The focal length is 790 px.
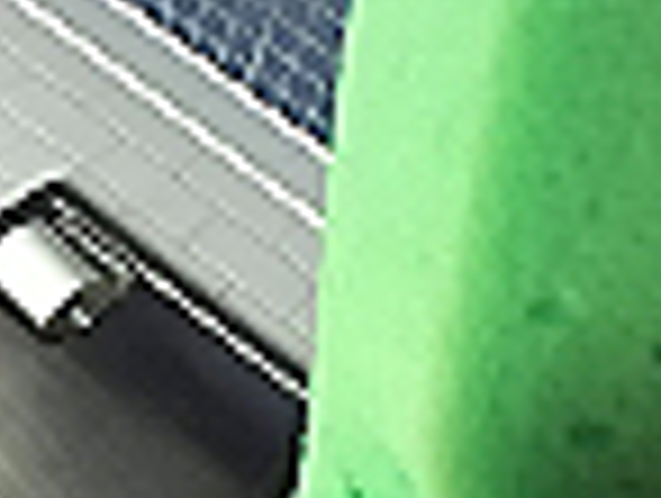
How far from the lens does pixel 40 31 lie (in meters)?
1.14

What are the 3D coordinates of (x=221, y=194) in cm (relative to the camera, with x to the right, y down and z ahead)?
(-14.1, -7.3, 105.8)

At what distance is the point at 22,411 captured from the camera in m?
0.85

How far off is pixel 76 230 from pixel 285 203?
0.865 ft

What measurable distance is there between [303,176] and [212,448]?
39.8 centimetres

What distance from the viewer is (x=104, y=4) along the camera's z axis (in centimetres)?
118.8

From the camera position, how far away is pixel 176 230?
39.97 inches

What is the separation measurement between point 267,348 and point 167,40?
51.2 cm

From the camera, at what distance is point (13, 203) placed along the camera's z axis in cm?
96.7

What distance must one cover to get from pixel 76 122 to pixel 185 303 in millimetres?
309

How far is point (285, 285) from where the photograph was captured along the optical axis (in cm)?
100.1

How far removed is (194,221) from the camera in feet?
3.37

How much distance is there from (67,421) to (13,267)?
0.589ft

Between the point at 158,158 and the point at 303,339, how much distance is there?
0.32 m

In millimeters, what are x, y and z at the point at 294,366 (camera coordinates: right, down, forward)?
(-40, 135, 933)

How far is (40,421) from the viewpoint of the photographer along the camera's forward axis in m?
0.85

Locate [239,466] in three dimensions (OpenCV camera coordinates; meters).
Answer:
(-0.094, 0.229, 0.865)

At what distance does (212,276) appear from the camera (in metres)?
0.99
